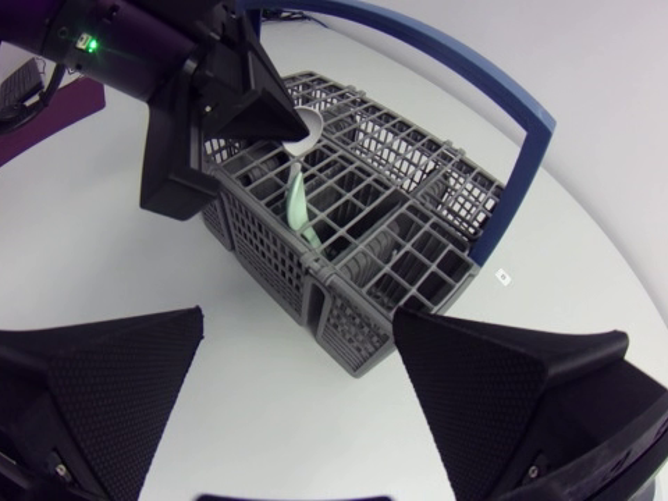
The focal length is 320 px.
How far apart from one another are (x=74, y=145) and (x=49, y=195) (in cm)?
11.0

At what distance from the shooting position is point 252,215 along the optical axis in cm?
17.9

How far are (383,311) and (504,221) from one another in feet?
0.253

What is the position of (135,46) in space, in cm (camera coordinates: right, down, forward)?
(-7.9, -8.3, 9.0)

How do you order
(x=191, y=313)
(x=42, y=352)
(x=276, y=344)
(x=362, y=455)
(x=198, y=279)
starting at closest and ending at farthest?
(x=42, y=352), (x=191, y=313), (x=362, y=455), (x=276, y=344), (x=198, y=279)

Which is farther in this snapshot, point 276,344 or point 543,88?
point 543,88

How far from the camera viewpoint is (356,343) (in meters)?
0.189

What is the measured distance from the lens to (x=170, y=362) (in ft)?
0.252

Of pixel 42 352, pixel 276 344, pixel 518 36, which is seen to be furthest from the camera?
pixel 518 36

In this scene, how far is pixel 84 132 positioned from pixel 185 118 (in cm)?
46.8

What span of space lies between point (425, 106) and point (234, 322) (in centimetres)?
44.8

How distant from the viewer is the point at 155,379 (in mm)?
68

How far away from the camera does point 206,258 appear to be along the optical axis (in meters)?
0.282

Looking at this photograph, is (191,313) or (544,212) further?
(544,212)

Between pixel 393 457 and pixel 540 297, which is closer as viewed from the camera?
pixel 393 457

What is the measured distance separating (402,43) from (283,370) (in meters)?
0.645

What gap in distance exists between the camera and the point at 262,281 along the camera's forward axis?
258 millimetres

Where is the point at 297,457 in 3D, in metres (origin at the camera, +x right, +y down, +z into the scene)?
(-0.023, 0.156, 0.200)

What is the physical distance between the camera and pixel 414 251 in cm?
16.6

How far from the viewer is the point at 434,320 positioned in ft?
0.266

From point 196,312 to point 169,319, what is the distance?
20 mm

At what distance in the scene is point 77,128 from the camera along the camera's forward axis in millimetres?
378

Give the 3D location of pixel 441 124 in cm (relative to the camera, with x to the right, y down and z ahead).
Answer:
(17.5, -19.6, 45.6)
